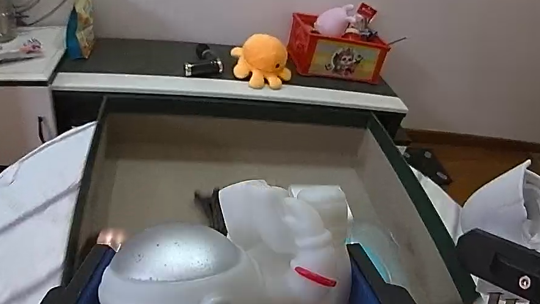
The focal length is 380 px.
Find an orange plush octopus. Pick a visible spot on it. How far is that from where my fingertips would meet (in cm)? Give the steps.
Where the fingertips would meet: at (223, 249), depth ≈ 13.1 cm
Orange plush octopus: at (261, 61), depth ≈ 114.2 cm
Forward = object depth − fingertip depth = 114.2 − 13.1 = 101.1 cm
Right of the fingertips ≈ 11.5 cm
Down from the fingertips ≈ -31.2 cm
Distance = √(forward² + right² + down²) = √(101.1² + 11.5² + (-31.2)²) = 106.4 cm
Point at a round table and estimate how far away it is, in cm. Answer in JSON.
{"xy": [1, 214], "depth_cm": 28.0}
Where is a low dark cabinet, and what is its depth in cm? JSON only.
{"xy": [135, 55], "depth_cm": 123.0}
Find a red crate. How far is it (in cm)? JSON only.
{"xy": [337, 49], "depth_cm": 122.9}
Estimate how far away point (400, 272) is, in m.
0.288
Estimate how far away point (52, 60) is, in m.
1.065
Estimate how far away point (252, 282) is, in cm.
8.5
